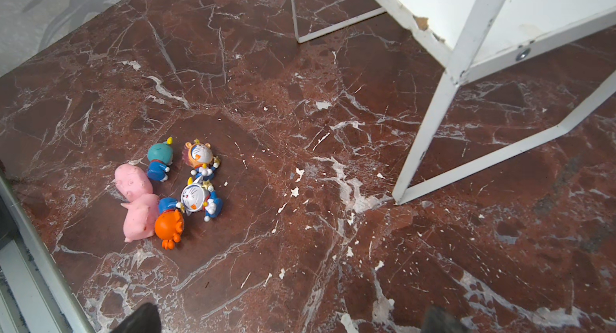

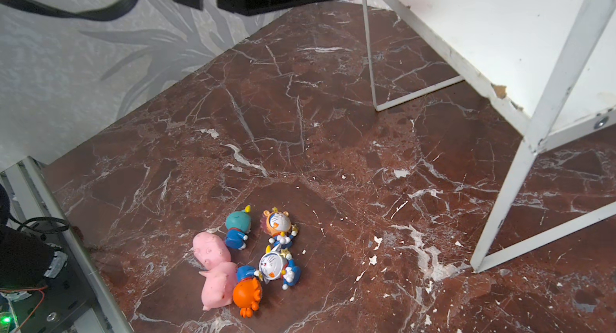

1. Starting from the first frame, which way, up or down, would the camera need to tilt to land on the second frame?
Up
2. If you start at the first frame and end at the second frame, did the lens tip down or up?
Up
